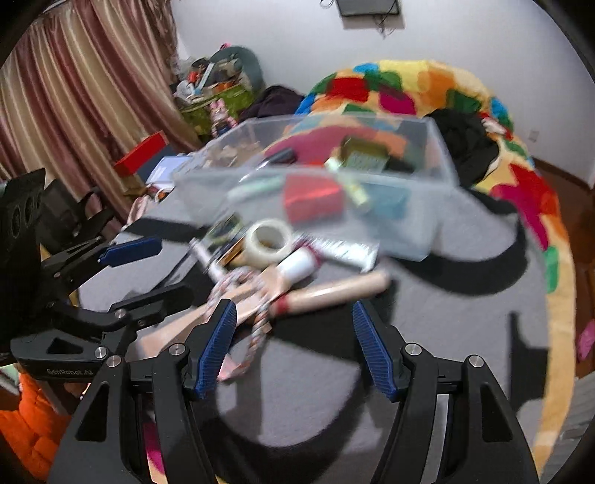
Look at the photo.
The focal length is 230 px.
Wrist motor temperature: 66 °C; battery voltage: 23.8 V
Q1. quick q: the spot at pixel column 304, row 382 farther from cam than the red box seen at column 312, row 197?
A1. No

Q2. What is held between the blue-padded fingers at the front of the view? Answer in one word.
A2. Nothing

Q3. Say the depth of the spot seen at column 335, row 290.
A3. Roughly 148 mm from the viewpoint.

Q4. How far off is the colourful quilt seen at column 428, row 89 from whoever took this picture?
A4. Around 547 mm.

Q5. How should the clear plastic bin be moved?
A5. Keep it level and support it from both sides so the items inside don't spill.

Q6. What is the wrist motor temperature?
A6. The wrist motor temperature is 66 °C.

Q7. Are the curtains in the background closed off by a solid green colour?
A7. No, they are striped.

